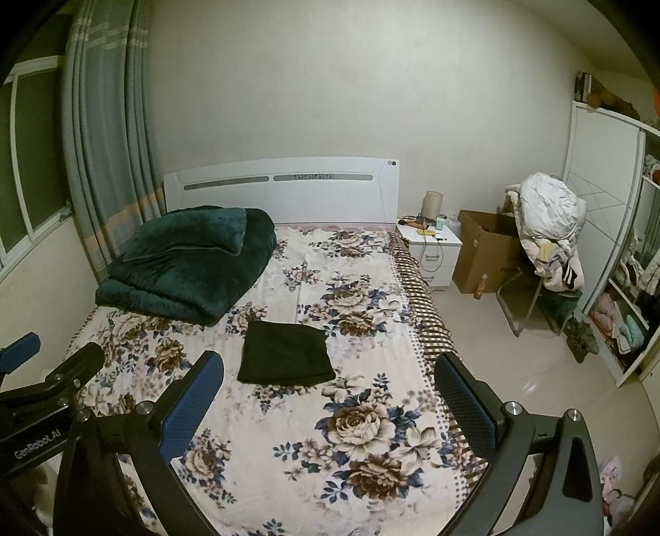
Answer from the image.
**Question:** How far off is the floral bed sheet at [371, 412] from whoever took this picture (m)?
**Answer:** 0.63 metres.

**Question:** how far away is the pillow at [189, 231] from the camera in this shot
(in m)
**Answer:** 1.09 metres.

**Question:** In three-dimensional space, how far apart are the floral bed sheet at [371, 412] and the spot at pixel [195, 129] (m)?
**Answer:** 1.90 metres.

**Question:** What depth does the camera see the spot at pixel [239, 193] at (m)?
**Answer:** 1.59 metres.

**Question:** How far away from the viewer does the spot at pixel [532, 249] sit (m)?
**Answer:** 1.10 metres.

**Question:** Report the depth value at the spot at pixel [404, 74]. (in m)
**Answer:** 1.13 metres.

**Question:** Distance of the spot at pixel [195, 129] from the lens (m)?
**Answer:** 1.36 metres.

